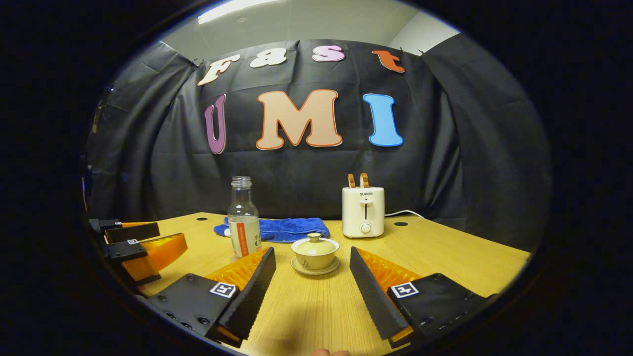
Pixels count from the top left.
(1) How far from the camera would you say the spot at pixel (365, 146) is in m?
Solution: Roughly 0.66 metres
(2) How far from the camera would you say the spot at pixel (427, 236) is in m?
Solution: Roughly 0.38 metres
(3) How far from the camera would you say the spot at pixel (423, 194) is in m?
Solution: Roughly 0.63 metres
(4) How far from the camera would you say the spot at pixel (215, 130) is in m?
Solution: Roughly 0.64 metres
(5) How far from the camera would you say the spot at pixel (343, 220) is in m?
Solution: Roughly 0.47 metres
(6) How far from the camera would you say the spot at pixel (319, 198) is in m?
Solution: Roughly 0.69 metres
